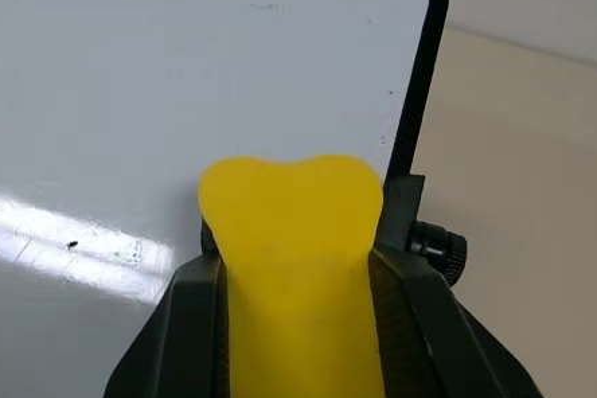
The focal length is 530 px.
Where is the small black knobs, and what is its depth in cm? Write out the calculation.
Pixel: (439, 249)
Endpoints: (410, 237), (464, 264)
Size in the image = √((464 − 410)² + (264 − 237)²) = 60 px
Physical size ≈ 1.4 cm
Distance from the camera = focal length × physical size / size in the image = 530 × 1.4 / 60 = 12.4 cm
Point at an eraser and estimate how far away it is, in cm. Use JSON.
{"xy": [293, 301], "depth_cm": 9.4}
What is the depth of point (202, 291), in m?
0.080
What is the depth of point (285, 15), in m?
0.147
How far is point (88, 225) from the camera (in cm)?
13.0
